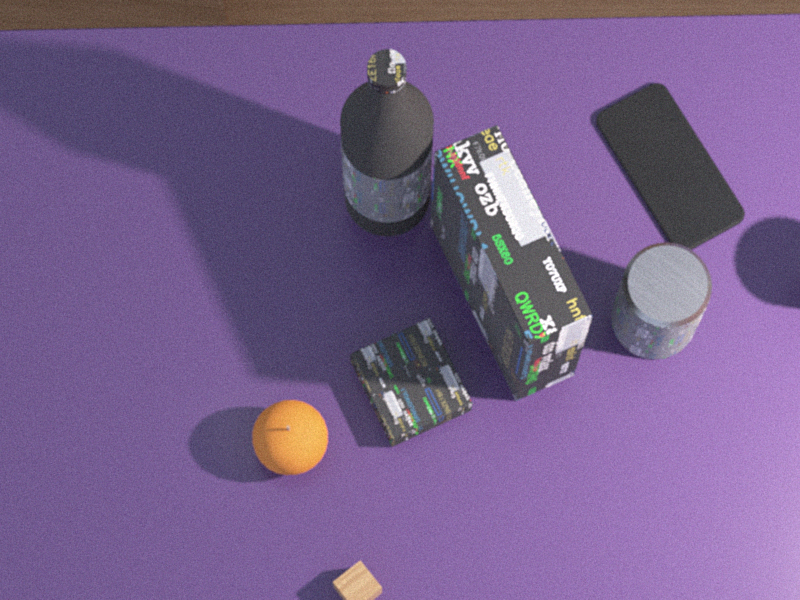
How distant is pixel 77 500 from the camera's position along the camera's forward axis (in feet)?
6.365

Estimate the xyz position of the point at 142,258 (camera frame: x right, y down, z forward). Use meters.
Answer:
(-0.226, -0.036, 2.001)

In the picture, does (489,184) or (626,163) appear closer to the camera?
(489,184)

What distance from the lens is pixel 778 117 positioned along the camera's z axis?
2.040 metres

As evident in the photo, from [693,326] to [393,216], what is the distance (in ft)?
0.895

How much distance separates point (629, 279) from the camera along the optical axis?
6.174 feet

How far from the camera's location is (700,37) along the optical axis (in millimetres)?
2061

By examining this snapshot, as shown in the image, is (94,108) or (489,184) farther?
(94,108)

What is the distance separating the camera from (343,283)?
1.995m

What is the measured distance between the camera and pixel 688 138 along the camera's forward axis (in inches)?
79.74

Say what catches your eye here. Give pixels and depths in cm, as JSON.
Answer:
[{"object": "box", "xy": [507, 263], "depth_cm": 180.1}, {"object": "bottle", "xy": [387, 149], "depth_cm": 181.4}]

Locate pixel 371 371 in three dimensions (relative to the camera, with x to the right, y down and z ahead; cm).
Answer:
(-2.4, 6.1, 194.4)

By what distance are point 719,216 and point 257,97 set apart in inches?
16.75

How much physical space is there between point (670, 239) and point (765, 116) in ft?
0.488

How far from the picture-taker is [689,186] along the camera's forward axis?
201.3cm

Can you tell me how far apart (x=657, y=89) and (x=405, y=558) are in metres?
0.479

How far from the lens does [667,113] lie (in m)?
2.032
